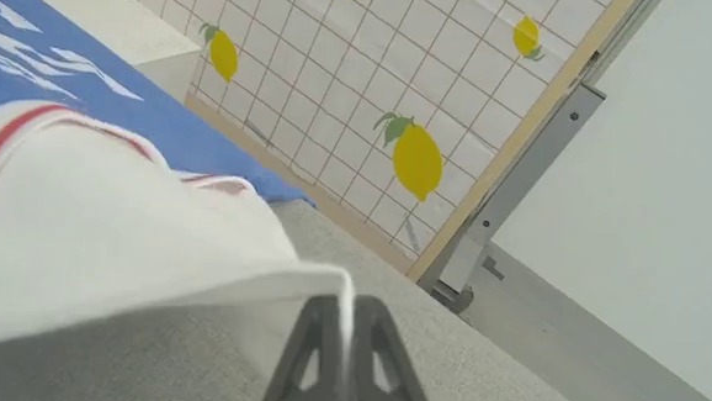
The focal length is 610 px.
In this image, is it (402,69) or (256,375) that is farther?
(402,69)

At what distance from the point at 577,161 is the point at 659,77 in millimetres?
159

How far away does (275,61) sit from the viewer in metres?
0.90

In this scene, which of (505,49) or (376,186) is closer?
(505,49)

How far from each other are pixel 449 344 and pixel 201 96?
74.4 centimetres

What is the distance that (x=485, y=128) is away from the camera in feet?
2.64

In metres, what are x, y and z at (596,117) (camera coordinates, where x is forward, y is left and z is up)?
(0.921, -0.351, 0.120)

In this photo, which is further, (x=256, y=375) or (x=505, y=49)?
(x=505, y=49)

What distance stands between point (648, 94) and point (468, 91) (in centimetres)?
27.9

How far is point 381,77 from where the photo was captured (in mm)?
840

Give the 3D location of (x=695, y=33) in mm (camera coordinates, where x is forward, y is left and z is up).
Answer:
(837, -445, 217)

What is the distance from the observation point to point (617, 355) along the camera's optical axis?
1038 millimetres

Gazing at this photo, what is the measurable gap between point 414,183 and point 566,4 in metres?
0.29

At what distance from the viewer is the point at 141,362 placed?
22.2cm

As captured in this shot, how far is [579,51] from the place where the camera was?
0.73 metres

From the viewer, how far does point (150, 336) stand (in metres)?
0.23

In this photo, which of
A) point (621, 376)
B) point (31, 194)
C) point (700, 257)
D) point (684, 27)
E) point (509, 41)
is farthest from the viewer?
point (621, 376)

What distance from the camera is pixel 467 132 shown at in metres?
0.81

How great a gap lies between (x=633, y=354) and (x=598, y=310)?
0.10 meters

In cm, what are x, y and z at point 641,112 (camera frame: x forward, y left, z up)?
(89.5, -40.3, 12.3)

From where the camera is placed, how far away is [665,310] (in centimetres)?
97.7

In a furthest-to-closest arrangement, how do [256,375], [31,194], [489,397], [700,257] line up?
1. [700,257]
2. [489,397]
3. [256,375]
4. [31,194]

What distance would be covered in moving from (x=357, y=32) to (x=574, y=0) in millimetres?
270
